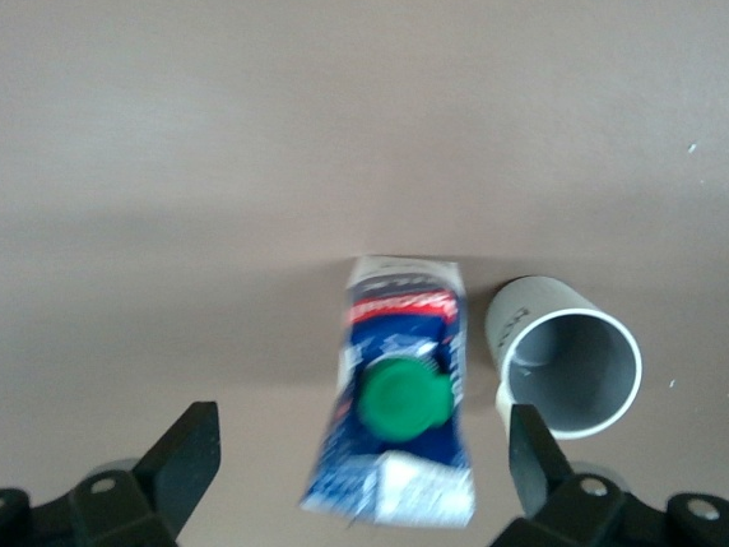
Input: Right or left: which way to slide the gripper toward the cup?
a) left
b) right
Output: b
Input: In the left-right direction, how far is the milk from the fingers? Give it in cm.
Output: 1.2 cm right
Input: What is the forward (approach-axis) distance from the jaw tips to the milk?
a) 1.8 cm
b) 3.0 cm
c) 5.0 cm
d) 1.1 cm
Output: b
